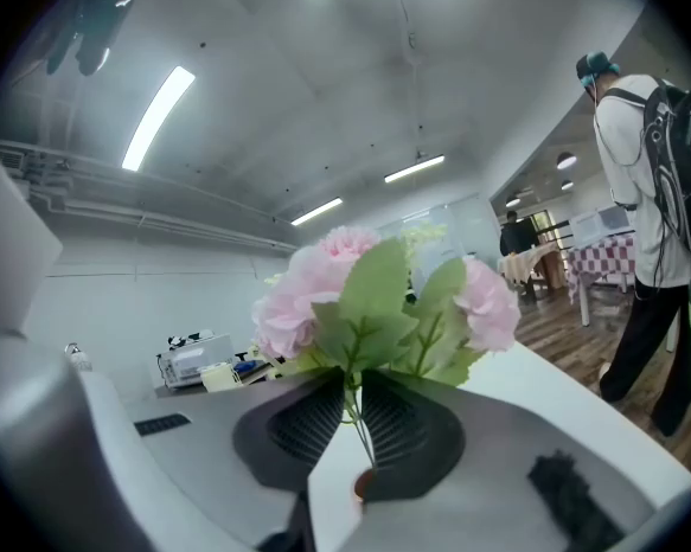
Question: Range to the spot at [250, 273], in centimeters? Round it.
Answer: 414 centimeters

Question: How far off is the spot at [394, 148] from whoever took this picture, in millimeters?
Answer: 3438 millimeters

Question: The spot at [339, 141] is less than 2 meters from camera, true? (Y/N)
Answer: N

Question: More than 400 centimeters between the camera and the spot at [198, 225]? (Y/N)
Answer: N

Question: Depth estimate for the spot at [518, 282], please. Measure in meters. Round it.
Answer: 1.93 meters

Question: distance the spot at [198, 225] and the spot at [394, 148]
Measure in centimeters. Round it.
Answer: 427 centimeters

